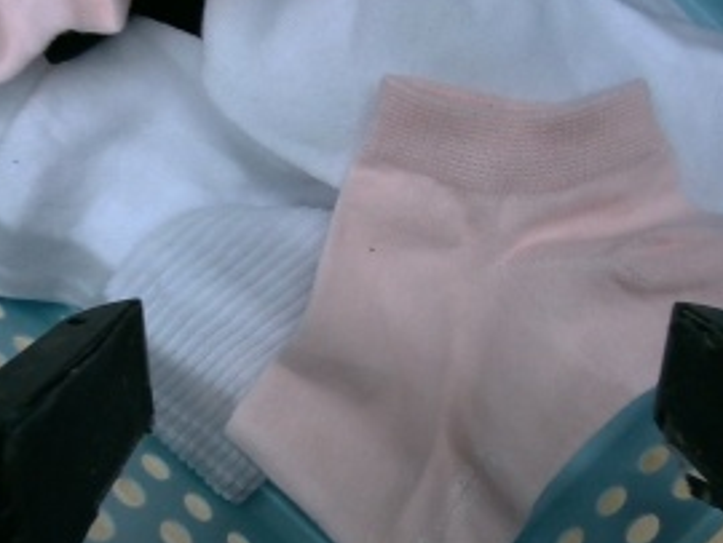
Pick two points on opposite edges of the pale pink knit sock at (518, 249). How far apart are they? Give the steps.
True size ≈ 13.1 cm
Edges: (286, 492), (651, 111)
Apparent size = sqrt((651 - 286)^2 + (492 - 111)^2) = 528 px
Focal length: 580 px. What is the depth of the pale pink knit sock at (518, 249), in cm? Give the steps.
Distance = focal length * true size / apparent size = 580 * 13.1 / 528 = 14.4 cm
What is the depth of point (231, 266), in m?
0.149
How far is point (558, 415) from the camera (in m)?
0.136
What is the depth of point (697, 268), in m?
0.134
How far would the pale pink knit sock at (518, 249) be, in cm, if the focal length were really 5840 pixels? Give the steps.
Distance = focal length * true size / apparent size = 5840 * 13.1 / 528 = 144.9 cm
